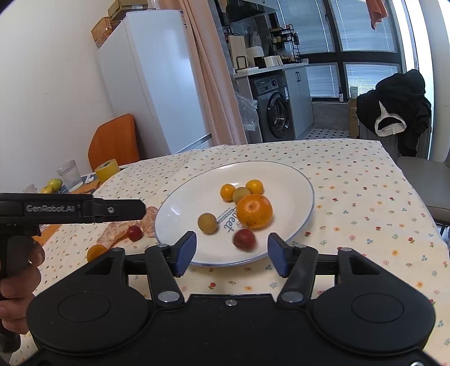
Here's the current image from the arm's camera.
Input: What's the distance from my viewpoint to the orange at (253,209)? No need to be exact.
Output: around 24cm
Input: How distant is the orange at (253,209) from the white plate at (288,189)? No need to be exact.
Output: around 7cm
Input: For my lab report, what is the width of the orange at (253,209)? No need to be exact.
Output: around 4cm
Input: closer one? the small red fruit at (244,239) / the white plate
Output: the small red fruit
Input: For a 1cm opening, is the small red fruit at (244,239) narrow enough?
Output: no
